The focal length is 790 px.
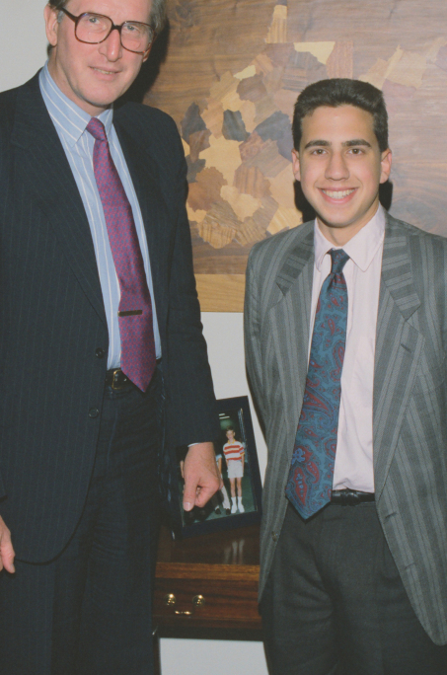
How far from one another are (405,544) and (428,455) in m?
0.19

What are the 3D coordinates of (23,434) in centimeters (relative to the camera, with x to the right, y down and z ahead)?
(-40, 19, 155)

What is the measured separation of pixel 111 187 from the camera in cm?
165

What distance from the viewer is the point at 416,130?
205cm

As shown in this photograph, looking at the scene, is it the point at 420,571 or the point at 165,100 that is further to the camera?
the point at 165,100

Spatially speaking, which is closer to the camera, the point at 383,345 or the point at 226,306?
the point at 383,345

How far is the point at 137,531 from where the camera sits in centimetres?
174

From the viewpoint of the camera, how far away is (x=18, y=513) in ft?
5.13

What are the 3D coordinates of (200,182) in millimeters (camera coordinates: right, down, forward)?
(-62, -425, 2142)

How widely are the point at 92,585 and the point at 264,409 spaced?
1.82ft

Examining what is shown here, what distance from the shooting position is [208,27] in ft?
6.81

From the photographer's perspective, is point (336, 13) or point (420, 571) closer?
point (420, 571)

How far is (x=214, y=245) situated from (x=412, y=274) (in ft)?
2.24

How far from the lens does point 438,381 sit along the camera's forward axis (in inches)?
64.6

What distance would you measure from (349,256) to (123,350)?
52 centimetres

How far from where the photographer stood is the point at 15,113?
158 centimetres

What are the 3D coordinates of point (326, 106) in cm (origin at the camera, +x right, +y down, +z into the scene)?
(22, -50, 169)

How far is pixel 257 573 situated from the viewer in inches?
74.0

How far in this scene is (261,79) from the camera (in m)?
2.08

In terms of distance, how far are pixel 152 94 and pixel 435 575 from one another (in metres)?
1.40

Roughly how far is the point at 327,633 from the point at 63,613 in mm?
573
